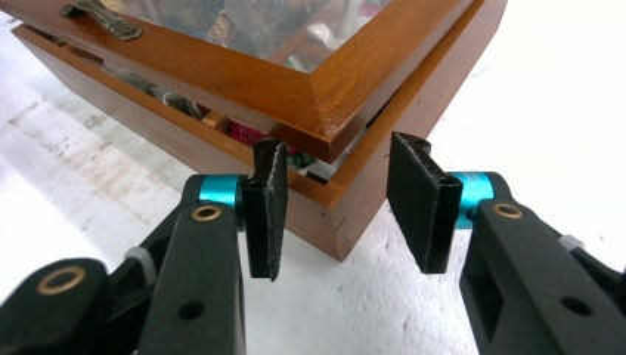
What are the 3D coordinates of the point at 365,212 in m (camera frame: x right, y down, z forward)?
(0.022, 0.014, 0.135)

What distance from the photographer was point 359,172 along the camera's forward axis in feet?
0.347

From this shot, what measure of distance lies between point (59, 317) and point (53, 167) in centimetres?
20.5

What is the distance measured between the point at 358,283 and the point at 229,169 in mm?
73

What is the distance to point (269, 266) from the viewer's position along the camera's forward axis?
0.277ft

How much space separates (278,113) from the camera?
0.102m

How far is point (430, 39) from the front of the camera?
0.120m

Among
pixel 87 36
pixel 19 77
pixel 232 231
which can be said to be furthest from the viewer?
pixel 19 77

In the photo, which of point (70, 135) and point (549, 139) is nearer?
point (549, 139)

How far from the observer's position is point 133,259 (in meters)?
0.070

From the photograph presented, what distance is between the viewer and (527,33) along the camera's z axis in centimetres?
21.1

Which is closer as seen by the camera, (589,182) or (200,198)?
(200,198)

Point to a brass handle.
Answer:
[104, 18]

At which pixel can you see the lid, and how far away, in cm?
(296, 73), 11.4 cm

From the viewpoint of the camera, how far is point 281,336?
0.129 metres

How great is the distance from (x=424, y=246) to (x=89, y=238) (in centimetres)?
17.2

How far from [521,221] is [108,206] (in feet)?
0.641

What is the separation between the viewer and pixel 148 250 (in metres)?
0.073

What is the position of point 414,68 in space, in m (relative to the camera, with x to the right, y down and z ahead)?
(0.038, -0.041, 0.119)
